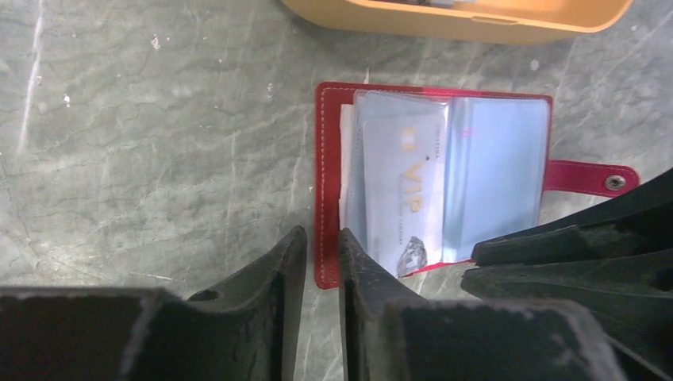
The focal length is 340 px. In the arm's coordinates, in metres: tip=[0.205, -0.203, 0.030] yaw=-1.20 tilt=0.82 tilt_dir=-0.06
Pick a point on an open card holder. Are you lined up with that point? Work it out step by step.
Open card holder: pixel (494, 171)
Spot straight below the gripper: (303, 220)
Offset right in the image ≈ 0.115 m
Offset up in the image ≈ 0.022 m
Image right, in the arm's axes = (cos(yaw), sin(yaw)) = (cos(-1.20), sin(-1.20)) = (0.362, -0.932)
Image up, in the arm's axes = (-sin(yaw), cos(yaw)) = (0.932, 0.362)
Move = offset right × image right + offset up × image up = 0.115 × (0.362, -0.932) + 0.022 × (0.932, 0.362) = (0.062, -0.099) m
Target = tip + move = (0.205, -0.203) + (0.062, -0.099) = (0.267, -0.302) m
Length of the move = √(0.062² + (-0.099)²) = 0.117 m
Lined up (within 0.02 m)? 0.117 ≥ 0.02, so no
